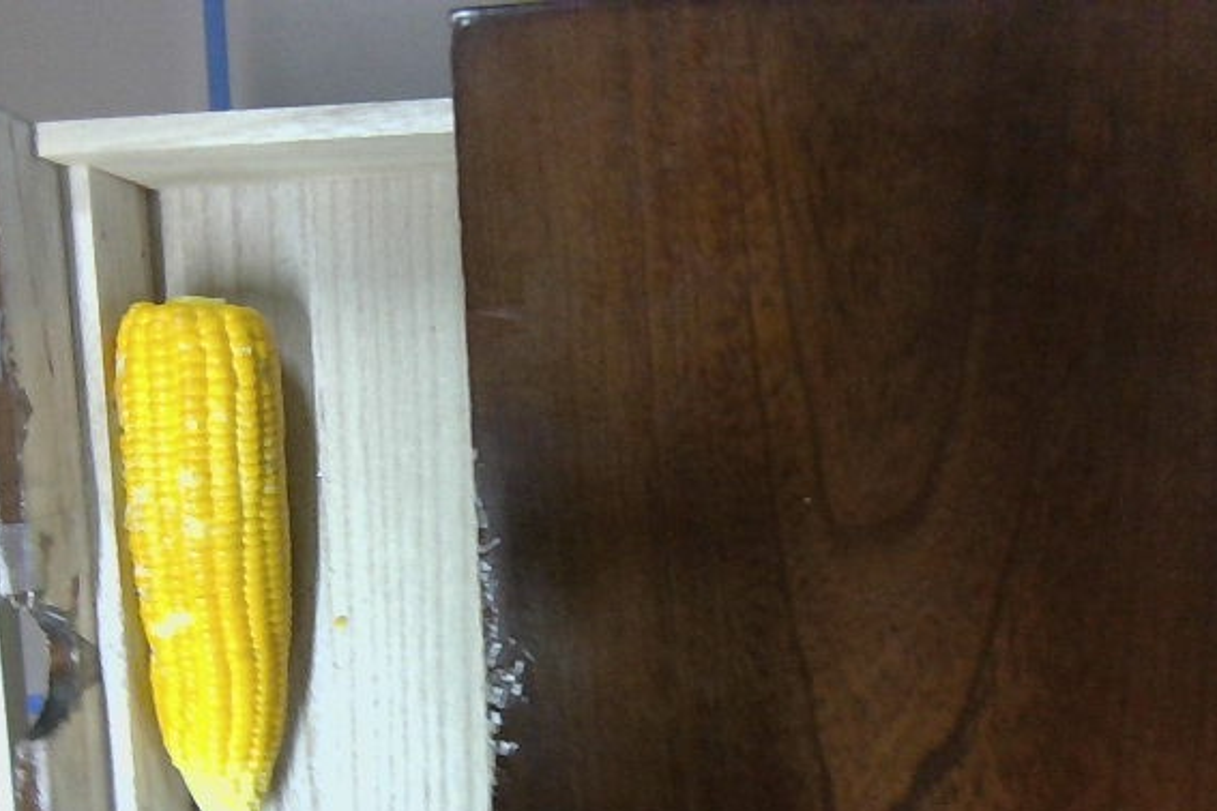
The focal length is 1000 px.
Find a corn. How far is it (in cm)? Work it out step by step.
Pixel: (198, 376)
Endpoints: (134, 578), (288, 568)
Size in the image = sqrt((288 - 134)**2 + (578 - 568)**2) = 154 px
Actual size ~ 4.9 cm
Depth = focal length * actual size / size in the image = 1000 * 4.9 / 154 = 31.8 cm
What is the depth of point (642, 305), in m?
0.256
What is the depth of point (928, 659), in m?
0.265
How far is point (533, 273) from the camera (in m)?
0.256
